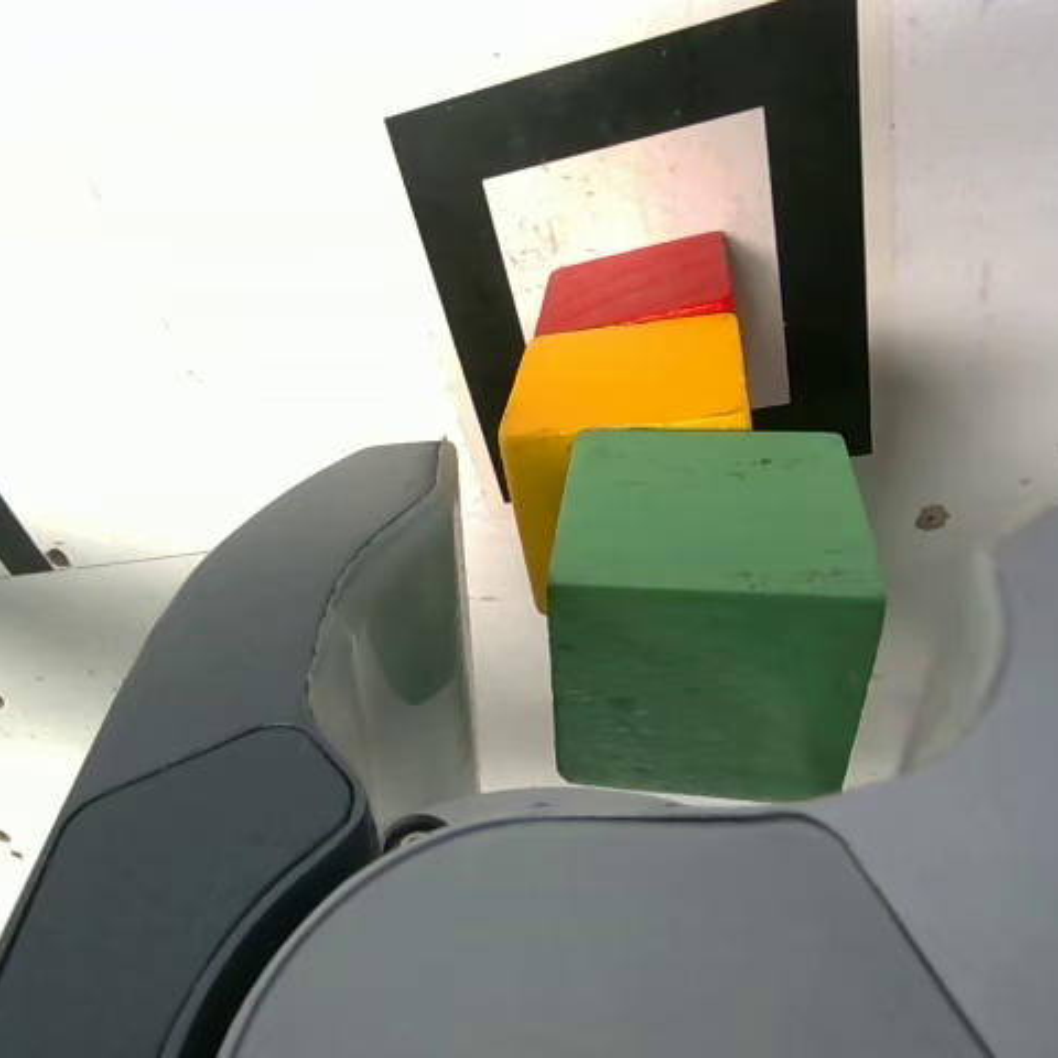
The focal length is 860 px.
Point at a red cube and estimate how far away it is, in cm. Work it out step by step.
Pixel: (644, 281)
Opposite edges: (544, 296), (730, 271)
Size in pixels = sqrt((730 - 544)^2 + (296 - 271)^2) = 188 px
Actual size ≈ 4.0 cm
Depth = focal length * actual size / size in pixels = 860 * 4.0 / 188 = 18.3 cm
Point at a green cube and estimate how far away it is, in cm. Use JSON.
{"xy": [717, 607], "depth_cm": 10.5}
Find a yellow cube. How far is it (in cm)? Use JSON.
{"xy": [620, 386], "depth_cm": 15.0}
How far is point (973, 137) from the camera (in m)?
0.171
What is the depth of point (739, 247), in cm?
19.4
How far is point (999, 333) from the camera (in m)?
0.193
